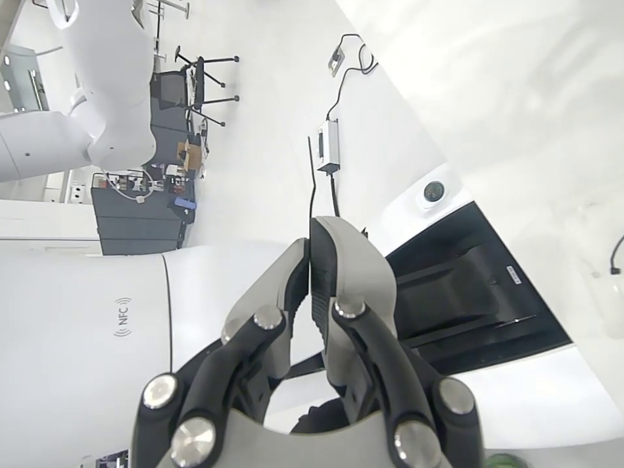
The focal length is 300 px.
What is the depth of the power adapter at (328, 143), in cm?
159.8
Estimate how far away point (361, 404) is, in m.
0.07
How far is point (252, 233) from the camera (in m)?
2.62
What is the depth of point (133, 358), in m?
0.28
